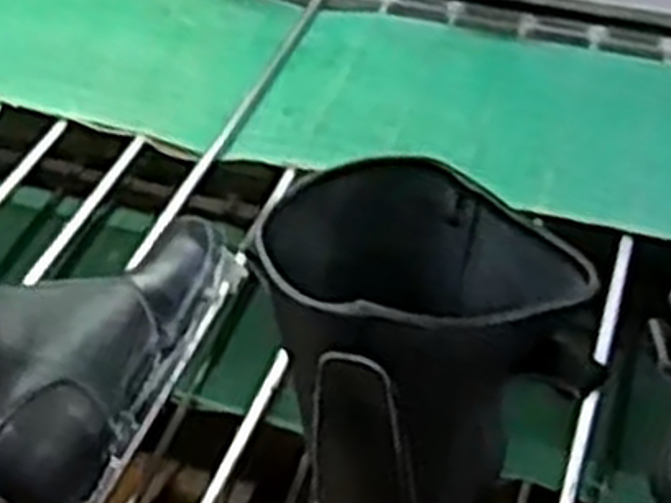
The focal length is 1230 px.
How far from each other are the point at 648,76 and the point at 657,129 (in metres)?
0.088

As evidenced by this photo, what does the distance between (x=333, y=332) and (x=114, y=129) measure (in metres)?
0.603

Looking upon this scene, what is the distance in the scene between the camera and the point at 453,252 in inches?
25.55

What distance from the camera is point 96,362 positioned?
0.793 metres

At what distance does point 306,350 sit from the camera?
551mm

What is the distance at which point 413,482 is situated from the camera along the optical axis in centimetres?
56.5

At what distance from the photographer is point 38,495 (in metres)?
0.735

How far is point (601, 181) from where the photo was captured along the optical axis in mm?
1092

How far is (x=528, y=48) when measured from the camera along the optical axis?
1.268 metres

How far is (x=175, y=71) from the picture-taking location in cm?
116.8

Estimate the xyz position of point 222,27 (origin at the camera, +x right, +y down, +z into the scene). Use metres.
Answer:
(-0.115, -0.223, 1.234)

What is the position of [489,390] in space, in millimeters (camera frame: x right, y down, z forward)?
(70, 65, 580)

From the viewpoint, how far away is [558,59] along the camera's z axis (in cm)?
126.0

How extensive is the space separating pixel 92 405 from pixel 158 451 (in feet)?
1.466

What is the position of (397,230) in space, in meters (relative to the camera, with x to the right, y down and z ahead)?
(0.030, -0.010, 0.645)
